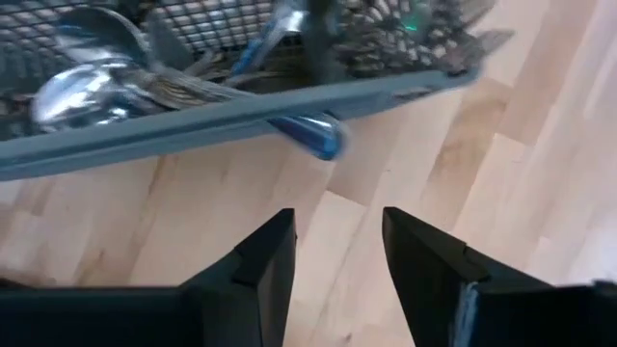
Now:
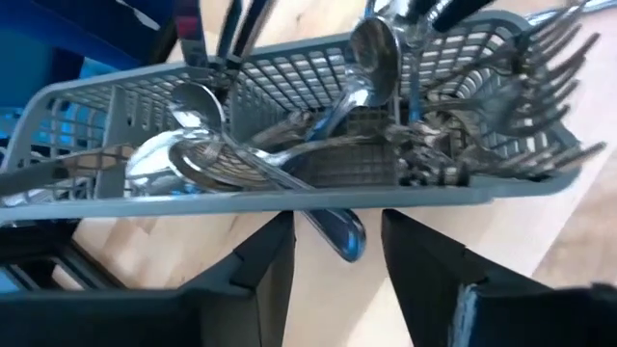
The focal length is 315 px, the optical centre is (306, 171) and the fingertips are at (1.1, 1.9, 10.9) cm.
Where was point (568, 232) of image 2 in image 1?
[449, 138]
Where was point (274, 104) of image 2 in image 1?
[184, 42]
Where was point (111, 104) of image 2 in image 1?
out of view
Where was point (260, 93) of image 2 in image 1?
[170, 28]
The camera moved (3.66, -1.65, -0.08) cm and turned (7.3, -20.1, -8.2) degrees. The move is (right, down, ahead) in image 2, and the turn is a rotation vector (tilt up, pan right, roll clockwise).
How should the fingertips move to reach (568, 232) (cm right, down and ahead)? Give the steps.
Match in image 1: (449, 138)
Lens distortion: small
Corrected for the turn = (449, 138) rotated by (-7.3, 20.1, 8.2) degrees = (616, 211)
Disparity in x = 616 - 568 = 48 px
Pixels from centre = 616 - 306 = 310 px
Depth = (focal length * move right - pixels from centre * move ahead) / disparity = (315 * 3.66 - 310 * (-0.08)) / 48 = (1152.9 - (-24.8)) / 48 = 1177.7 / 48 = 24.5 cm
Right of the camera ≈ 20.7 cm
Down from the camera ≈ 4.8 cm
Offset = (right, down, depth) - fingertips = (20.7, 4.8, 24.5) - (1.1, 1.9, 10.9) = (19.6, 2.9, 13.6) cm
Between the fingers? no
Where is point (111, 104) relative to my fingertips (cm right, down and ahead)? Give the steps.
Match in image 1: out of view, so can't triangulate
Estimated depth ≈ 21.5 cm
Right of the camera ≈ -13.5 cm
Down from the camera ≈ -4.6 cm
Offset = (right, down, depth) - fingertips = (-13.5, -4.6, 21.5) - (1.1, 1.9, 10.9) = (-14.6, -6.5, 10.6) cm
Between the fingers? no
